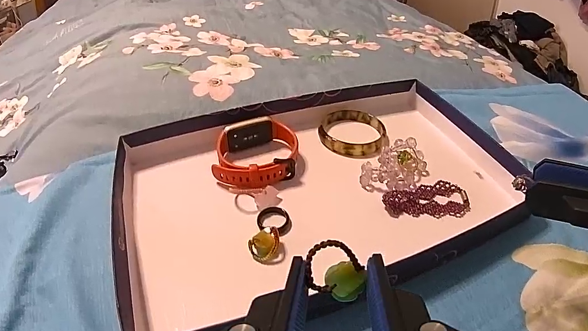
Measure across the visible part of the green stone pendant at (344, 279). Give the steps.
True span ≈ 1.4 cm
Edge pixels: (334, 298), (352, 266)
Span in the image = √((352 − 334)² + (298 − 266)²) = 37 px
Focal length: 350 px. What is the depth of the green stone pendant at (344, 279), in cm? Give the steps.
Distance = focal length × true span / span in the image = 350 × 1.4 / 37 = 13.2 cm
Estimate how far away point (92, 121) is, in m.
0.397
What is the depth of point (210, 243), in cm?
21.6
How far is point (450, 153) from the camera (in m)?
0.310
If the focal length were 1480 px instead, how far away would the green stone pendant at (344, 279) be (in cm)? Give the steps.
Distance = focal length × true span / span in the image = 1480 × 1.4 / 37 = 56.0 cm
